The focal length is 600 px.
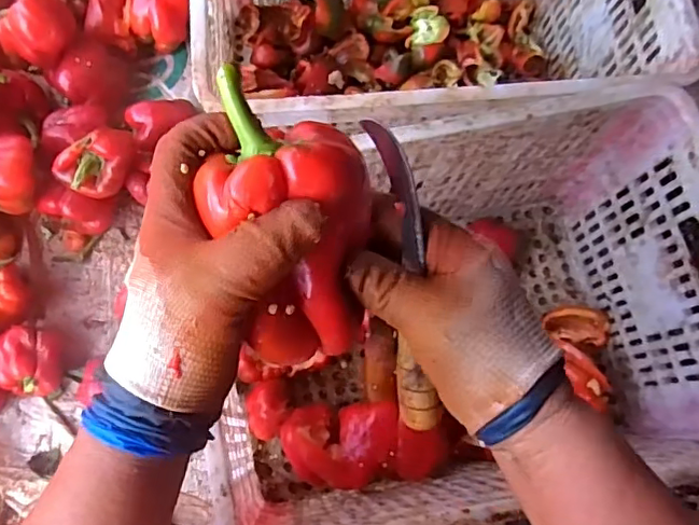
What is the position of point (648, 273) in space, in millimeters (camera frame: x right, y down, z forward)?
(329, 12, 713)

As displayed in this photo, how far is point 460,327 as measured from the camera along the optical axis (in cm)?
29.4

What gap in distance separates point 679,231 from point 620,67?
0.229 m

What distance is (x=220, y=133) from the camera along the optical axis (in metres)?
0.293

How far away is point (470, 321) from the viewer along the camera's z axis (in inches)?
11.58

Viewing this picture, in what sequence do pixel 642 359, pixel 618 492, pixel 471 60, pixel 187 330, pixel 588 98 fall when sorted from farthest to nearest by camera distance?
pixel 471 60 → pixel 642 359 → pixel 588 98 → pixel 618 492 → pixel 187 330

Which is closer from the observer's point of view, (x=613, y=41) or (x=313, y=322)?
(x=313, y=322)

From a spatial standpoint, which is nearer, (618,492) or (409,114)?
(618,492)

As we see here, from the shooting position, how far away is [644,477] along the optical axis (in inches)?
11.56

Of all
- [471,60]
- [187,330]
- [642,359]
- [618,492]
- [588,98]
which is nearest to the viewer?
[187,330]

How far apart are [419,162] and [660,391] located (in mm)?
385

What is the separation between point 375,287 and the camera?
307mm

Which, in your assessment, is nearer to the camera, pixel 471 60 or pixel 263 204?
pixel 263 204

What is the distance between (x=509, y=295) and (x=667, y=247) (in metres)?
0.451

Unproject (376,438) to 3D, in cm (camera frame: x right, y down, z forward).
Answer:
(2.7, 19.2, 66.6)

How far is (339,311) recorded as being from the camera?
30.7cm

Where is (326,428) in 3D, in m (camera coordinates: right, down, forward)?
(-0.029, 0.201, 0.731)

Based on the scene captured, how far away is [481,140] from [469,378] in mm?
379

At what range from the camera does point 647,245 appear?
2.312ft

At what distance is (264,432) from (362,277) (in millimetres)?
488

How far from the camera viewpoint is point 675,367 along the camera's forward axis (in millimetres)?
704

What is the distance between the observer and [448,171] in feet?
2.293

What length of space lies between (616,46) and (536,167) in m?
0.181
